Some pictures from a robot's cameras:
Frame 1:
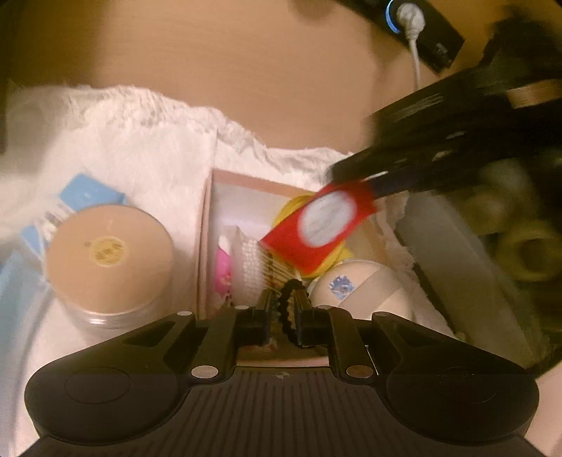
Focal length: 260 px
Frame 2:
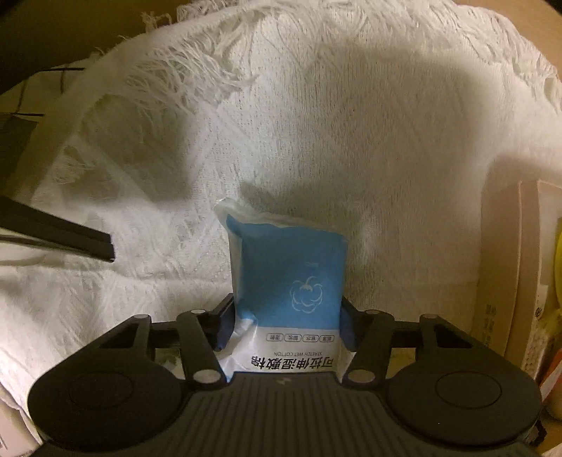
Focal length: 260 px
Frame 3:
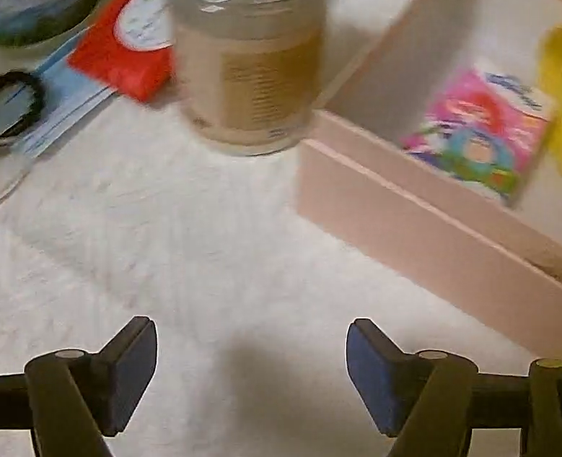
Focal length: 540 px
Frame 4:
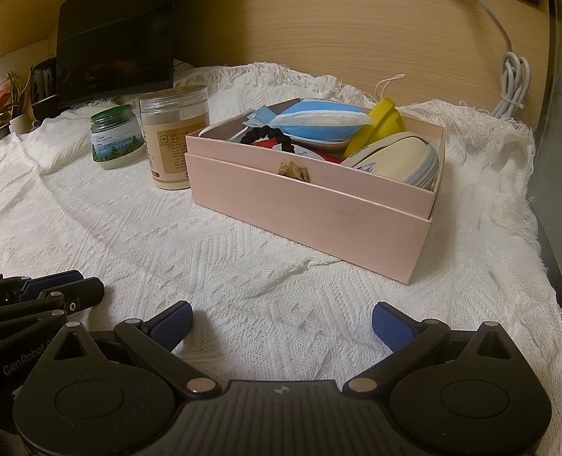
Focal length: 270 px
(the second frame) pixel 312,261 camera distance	0.105 m.
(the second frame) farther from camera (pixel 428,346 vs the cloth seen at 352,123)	The cloth seen at 352,123.
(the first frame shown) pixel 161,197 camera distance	0.288 m.
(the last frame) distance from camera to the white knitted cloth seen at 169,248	0.208 m.
